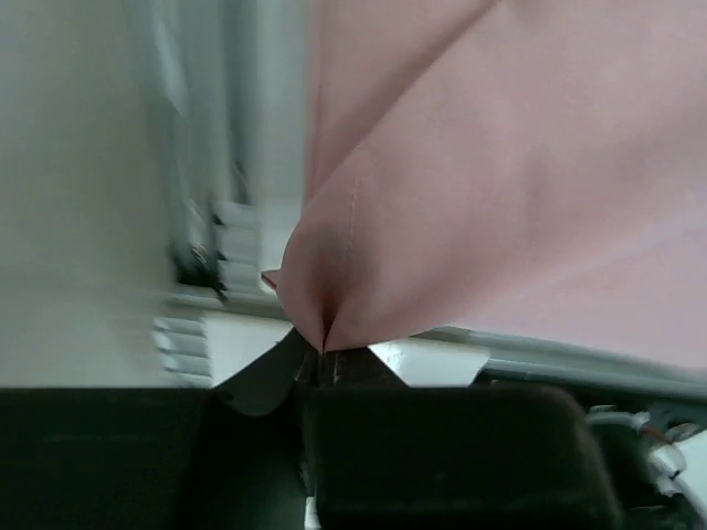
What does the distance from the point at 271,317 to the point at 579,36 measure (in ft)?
0.706

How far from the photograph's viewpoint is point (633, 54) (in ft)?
0.483

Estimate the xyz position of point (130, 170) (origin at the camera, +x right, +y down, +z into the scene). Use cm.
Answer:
(-11.0, -5.0, 22.0)

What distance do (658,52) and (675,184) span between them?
5.7cm

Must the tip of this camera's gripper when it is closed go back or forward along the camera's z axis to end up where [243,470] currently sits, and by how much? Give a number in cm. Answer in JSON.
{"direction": "back", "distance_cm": 10.1}

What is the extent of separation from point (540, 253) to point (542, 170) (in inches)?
1.51

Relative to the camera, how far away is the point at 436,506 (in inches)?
1.13

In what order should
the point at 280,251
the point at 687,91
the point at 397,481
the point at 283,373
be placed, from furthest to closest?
the point at 280,251, the point at 687,91, the point at 283,373, the point at 397,481

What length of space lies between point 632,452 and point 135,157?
35.5 centimetres

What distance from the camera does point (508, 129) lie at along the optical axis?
0.165m

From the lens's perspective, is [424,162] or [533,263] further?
[533,263]

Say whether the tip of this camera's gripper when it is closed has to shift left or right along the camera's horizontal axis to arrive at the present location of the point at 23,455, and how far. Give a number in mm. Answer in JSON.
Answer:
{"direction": "left", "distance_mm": 18}

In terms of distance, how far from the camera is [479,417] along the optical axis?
0.106 feet

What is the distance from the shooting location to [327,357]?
0.098m

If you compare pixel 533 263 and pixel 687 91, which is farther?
pixel 533 263

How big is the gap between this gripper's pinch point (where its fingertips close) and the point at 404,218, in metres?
0.050

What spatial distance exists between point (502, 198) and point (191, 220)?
178 mm

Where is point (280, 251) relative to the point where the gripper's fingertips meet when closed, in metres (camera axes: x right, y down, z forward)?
(-0.030, -0.026, 0.084)

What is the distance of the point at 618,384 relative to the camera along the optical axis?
1.025 feet

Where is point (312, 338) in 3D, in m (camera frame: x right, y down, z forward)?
(-0.008, 0.018, 0.111)

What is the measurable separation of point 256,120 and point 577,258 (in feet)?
0.512

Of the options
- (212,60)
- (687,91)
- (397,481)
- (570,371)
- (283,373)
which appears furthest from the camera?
(570,371)

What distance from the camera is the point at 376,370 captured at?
90 mm

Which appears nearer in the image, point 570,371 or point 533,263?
point 533,263

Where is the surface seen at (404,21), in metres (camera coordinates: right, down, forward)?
(0.020, -0.084, 0.146)

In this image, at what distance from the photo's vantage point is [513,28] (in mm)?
144

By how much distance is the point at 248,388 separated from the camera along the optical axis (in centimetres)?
7.9
